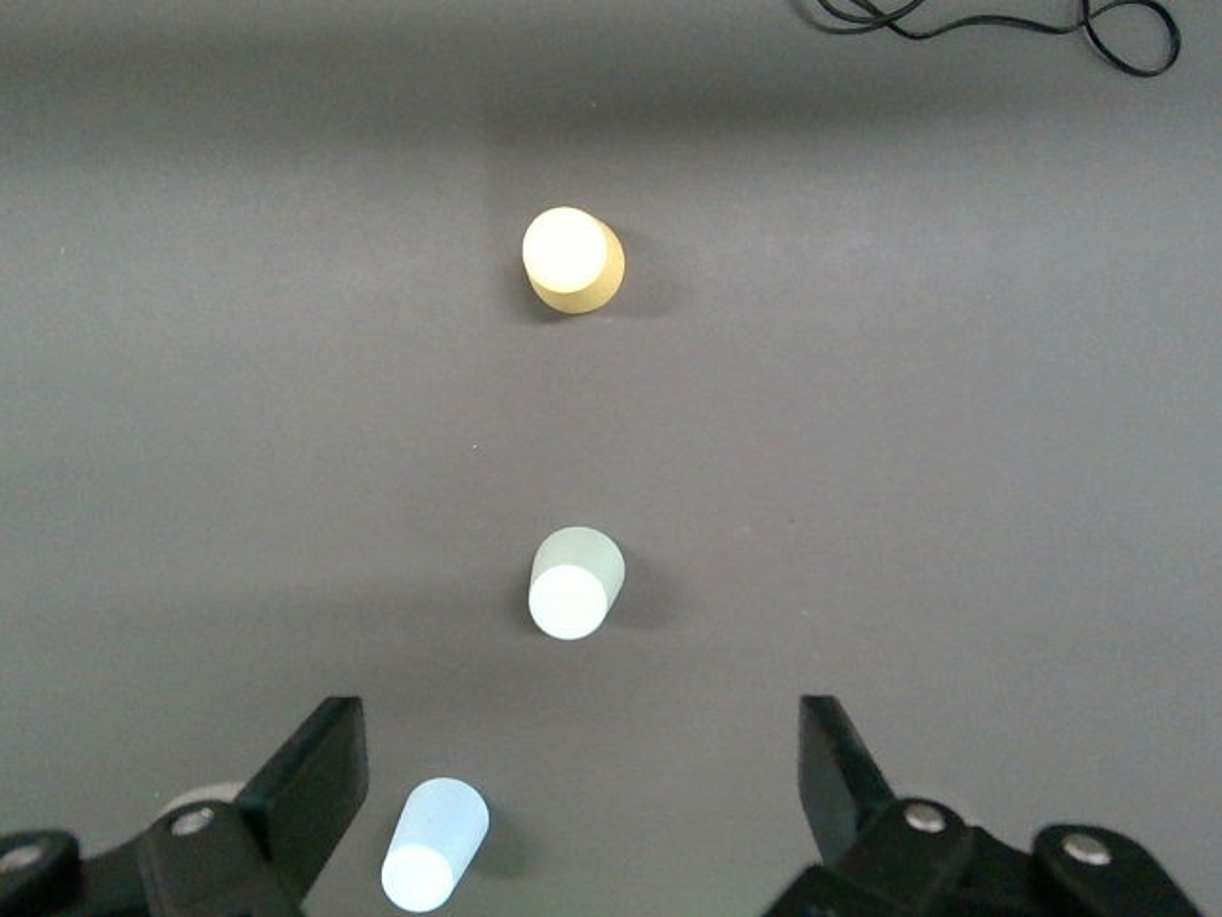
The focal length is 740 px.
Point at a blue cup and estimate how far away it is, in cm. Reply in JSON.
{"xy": [434, 843], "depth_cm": 57.2}
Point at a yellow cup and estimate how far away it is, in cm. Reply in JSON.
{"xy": [573, 260], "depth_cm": 49.3}
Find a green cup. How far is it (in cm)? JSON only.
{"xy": [577, 585], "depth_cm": 52.0}
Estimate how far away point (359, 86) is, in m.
0.568
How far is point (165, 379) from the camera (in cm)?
60.7
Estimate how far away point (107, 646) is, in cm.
64.2
